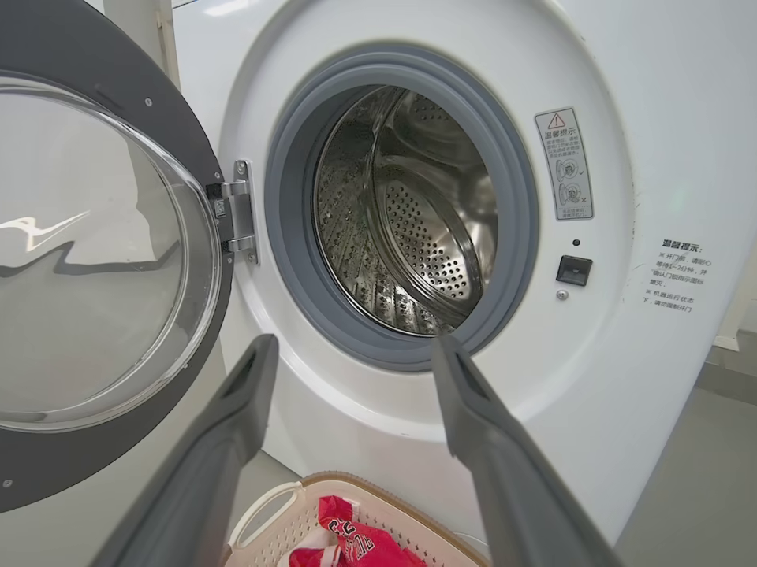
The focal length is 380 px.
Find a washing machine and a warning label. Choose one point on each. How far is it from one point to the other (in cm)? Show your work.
Washing machine: pixel (408, 221), depth ≈ 74.4 cm
Warning label: pixel (554, 123), depth ≈ 27.8 cm
Difference in the image plane ≈ 2.2 cm
Depth difference = 74.4 − 27.8 = 46.6 cm
Distance = √(difference in the image plane² + depth difference²) = √(2.2² + 46.6²) = 46.7 cm
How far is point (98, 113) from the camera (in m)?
0.372
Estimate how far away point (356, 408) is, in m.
0.505
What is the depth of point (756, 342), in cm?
85.3
